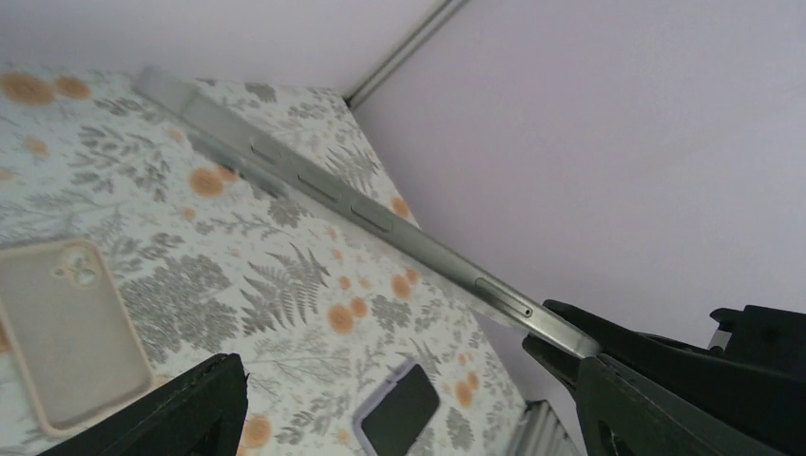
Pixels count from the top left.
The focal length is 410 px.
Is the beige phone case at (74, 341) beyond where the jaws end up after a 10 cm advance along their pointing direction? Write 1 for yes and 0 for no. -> 1
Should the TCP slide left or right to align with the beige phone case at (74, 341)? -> left
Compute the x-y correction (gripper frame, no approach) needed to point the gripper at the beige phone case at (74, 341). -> 27.3 cm left; 15.3 cm down
